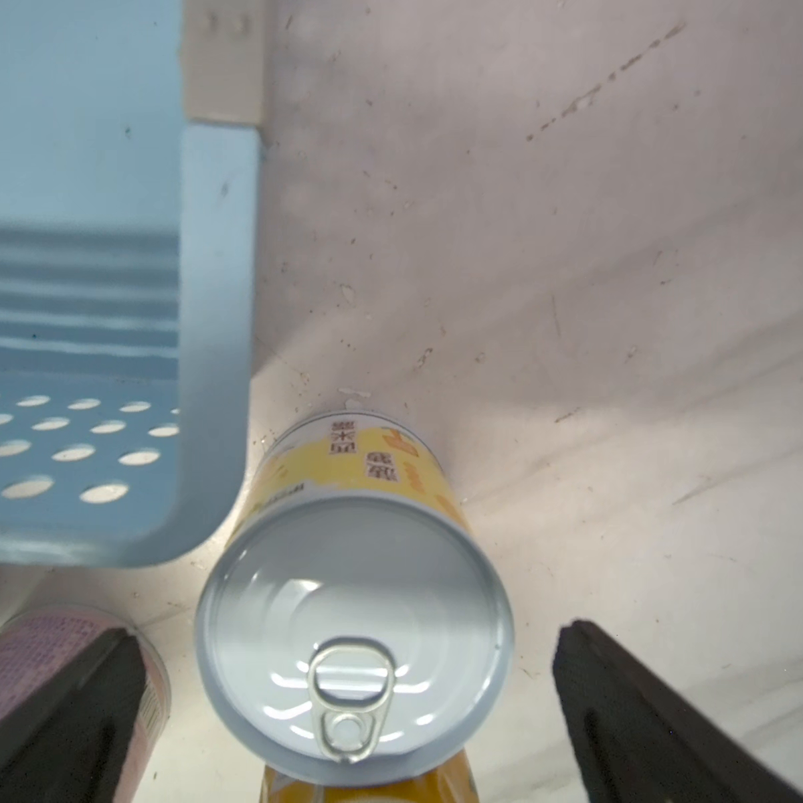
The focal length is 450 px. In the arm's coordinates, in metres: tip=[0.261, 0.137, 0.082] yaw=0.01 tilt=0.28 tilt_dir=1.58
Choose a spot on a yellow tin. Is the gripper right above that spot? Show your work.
Yellow tin: pixel (356, 557)
Going straight down, the gripper lands at: (347, 611)
Error right in the image ≈ 0.001 m
Error up in the image ≈ 0.013 m
Image right, in the arm's axes = (cos(yaw), sin(yaw)) = (cos(0.01), sin(0.01)) = (1.000, 0.010)
Image up, in the arm's axes = (-sin(yaw), cos(yaw)) = (-0.010, 1.000)
Move = error right × image right + error up × image up = 0.001 × (1.000, 0.010) + 0.013 × (-0.010, 1.000) = (0.001, 0.013) m
New position = tip + move = (0.261, 0.137) + (0.001, 0.013) = (0.262, 0.150) m
Distance to move = √(0.001² + 0.013²) = 0.013 m
Lined up (within 0.02 m)? 0.013 < 0.02, so yes
